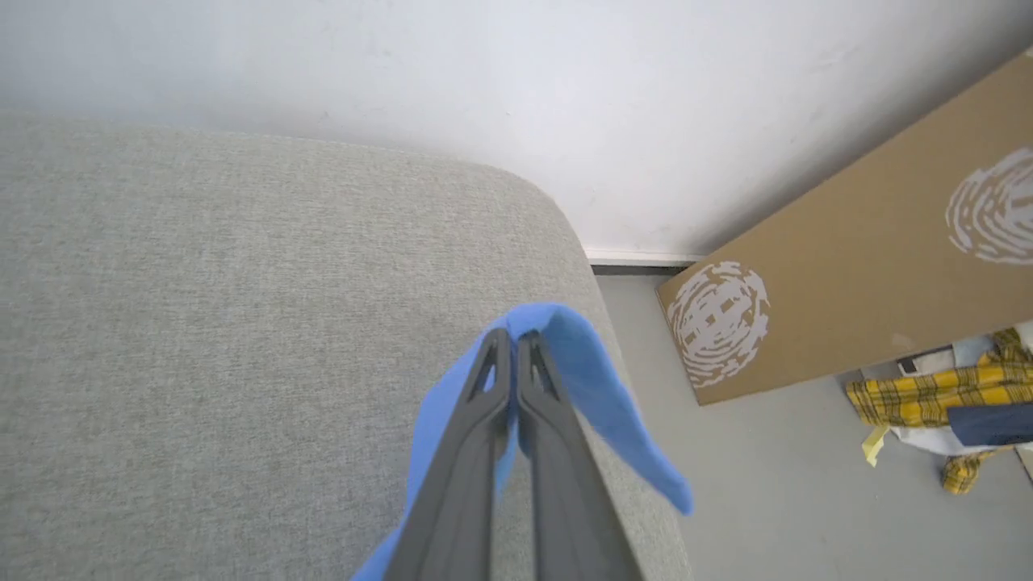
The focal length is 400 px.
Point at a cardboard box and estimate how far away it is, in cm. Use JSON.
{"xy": [884, 271], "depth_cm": 47.5}
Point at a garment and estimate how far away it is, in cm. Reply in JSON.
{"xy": [905, 402], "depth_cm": 83.2}
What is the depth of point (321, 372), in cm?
17.9
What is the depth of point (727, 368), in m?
0.672
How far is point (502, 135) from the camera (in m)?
0.392
